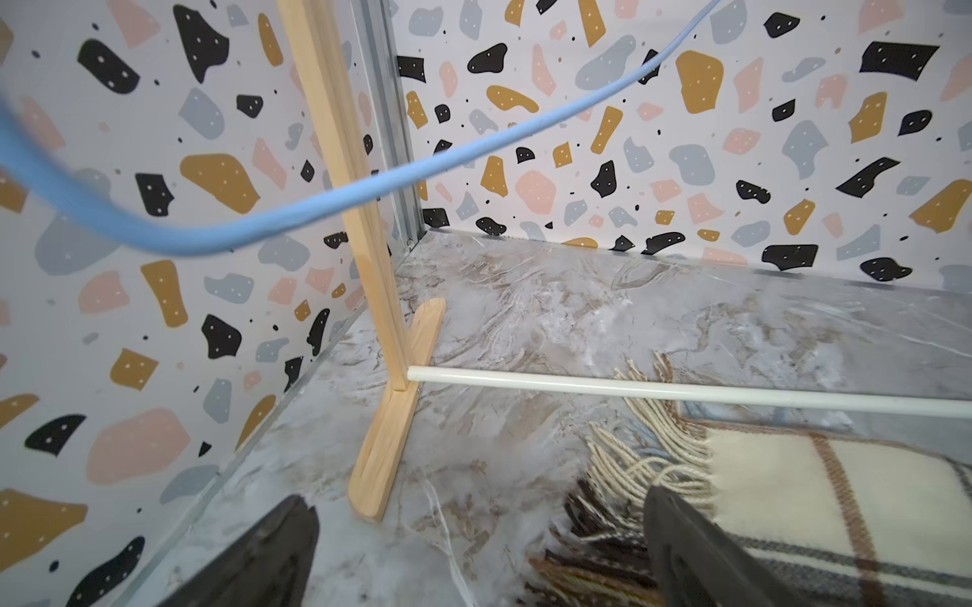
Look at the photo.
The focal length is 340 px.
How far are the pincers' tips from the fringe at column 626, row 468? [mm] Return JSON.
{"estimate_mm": 197}
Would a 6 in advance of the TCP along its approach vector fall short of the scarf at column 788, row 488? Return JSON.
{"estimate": false}
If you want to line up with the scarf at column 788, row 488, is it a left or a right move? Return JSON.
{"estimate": "right"}
